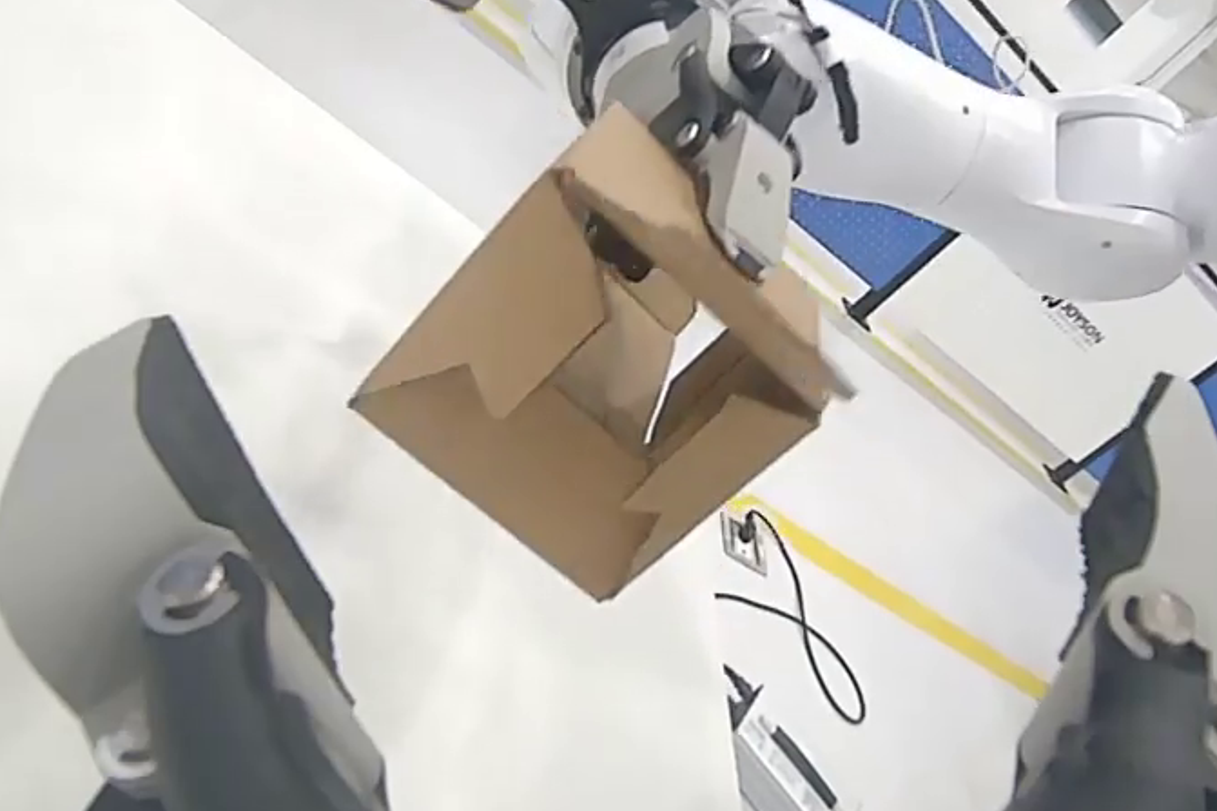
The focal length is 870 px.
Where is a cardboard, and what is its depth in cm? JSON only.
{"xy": [526, 389], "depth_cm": 18.5}
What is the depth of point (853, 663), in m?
1.803
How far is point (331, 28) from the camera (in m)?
2.123
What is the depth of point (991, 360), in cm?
390.8
